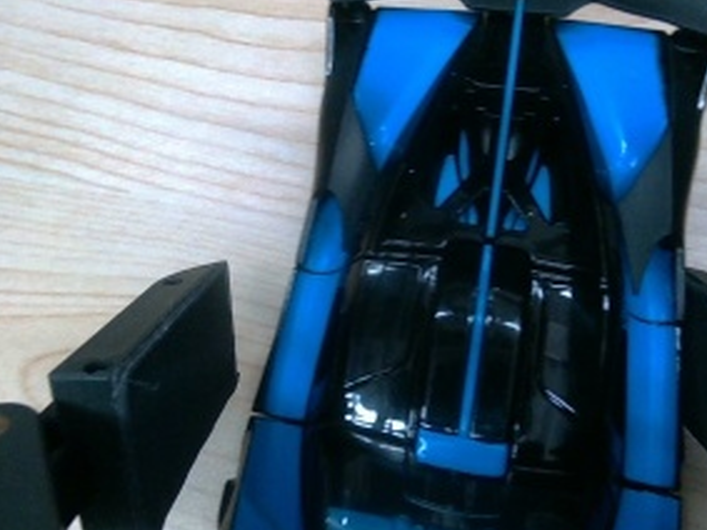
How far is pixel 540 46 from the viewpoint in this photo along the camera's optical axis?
0.082 m

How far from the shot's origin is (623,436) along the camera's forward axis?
0.066 metres

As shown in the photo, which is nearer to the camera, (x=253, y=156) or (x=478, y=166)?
(x=478, y=166)

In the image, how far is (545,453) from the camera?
67mm

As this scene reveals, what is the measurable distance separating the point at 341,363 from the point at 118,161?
3.52 inches

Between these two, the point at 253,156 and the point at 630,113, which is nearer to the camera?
the point at 630,113

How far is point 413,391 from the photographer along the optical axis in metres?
0.070

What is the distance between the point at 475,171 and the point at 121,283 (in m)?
0.083

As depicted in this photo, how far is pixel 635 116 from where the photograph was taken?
0.247 feet

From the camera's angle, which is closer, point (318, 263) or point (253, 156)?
point (318, 263)

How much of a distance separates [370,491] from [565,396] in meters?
0.028

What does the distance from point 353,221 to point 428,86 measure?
24 mm

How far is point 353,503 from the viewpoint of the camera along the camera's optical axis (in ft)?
0.227

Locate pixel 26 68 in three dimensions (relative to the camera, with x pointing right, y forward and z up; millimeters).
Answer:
(-86, 148, 52)

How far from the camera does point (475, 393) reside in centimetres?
6.8

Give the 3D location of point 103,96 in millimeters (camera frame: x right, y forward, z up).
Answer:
(-63, 141, 43)

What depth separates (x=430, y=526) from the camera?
2.63 inches

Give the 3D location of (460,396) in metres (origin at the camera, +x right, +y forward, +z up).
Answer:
(0.014, 0.068, -0.017)

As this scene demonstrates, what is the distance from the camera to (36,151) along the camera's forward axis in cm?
13.8

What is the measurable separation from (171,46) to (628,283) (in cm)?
12.6
